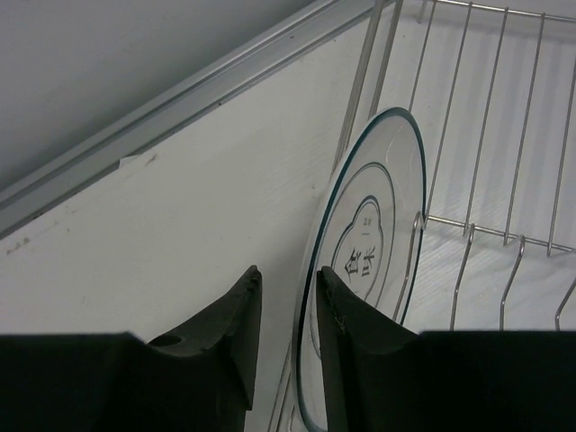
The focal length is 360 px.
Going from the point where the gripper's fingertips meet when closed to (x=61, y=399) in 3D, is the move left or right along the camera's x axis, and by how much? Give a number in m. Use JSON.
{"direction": "left", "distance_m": 0.018}

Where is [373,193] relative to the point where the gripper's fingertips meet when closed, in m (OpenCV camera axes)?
(0.044, -0.036, 0.033)

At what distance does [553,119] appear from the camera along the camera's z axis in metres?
0.297

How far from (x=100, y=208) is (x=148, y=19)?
16.9 cm

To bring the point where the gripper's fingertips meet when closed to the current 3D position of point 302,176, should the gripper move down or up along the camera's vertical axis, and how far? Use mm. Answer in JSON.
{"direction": "up", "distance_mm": 60}

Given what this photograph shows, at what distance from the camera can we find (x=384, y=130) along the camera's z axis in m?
0.166

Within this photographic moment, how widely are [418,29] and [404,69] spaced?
0.044m

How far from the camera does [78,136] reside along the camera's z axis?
1.125ft

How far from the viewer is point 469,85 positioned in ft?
1.018

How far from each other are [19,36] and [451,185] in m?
0.345

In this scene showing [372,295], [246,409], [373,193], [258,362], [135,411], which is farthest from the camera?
[258,362]

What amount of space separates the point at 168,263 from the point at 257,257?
7.9cm

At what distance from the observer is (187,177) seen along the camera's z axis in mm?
321

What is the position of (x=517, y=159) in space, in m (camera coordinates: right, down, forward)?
(0.189, -0.049, 0.294)

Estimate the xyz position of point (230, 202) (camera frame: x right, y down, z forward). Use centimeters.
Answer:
(-5.4, -1.4, 31.3)

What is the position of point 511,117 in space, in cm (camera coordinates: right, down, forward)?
(18.9, -8.7, 30.1)

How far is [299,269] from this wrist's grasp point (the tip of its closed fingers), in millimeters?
149

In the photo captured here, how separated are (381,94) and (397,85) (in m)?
0.017

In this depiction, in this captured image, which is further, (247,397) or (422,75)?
(422,75)

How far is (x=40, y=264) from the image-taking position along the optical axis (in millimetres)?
320

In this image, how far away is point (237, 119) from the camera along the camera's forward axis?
32.7 centimetres

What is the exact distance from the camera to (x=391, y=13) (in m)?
0.332

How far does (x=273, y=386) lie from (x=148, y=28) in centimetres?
31.0

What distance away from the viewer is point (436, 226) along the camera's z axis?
29.1 centimetres

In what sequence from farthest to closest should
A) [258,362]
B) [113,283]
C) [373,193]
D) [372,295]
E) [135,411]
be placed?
[113,283], [258,362], [372,295], [373,193], [135,411]

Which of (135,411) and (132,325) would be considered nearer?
(135,411)

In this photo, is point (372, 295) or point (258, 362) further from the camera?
point (258, 362)
